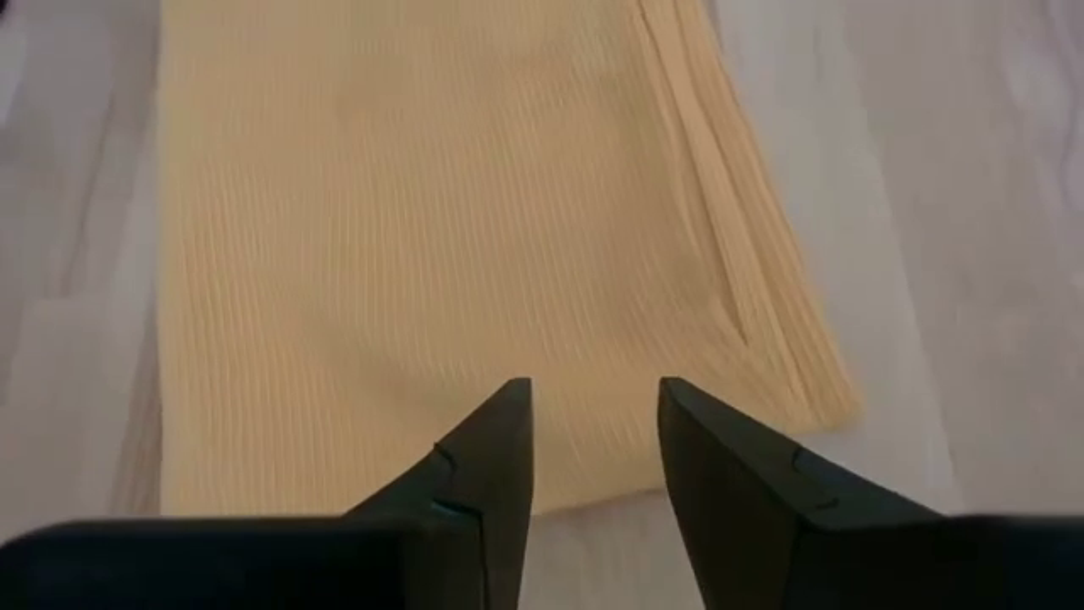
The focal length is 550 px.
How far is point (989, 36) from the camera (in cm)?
20.1
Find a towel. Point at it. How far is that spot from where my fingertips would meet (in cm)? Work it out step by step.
Where the fingertips would meet: pixel (595, 402), depth ≈ 10.9 cm
Towel: pixel (442, 255), depth ≈ 21.9 cm
Forward = object depth − fingertip depth = 21.9 − 10.9 = 11.0 cm
Right of the fingertips ≈ -5.0 cm
Down from the fingertips ≈ -4.0 cm
Straight-line distance = √(forward² + right² + down²) = √(11.0² + (-5.0)² + (-4.0)²) = 12.7 cm
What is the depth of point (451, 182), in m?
0.23
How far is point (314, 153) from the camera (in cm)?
24.6
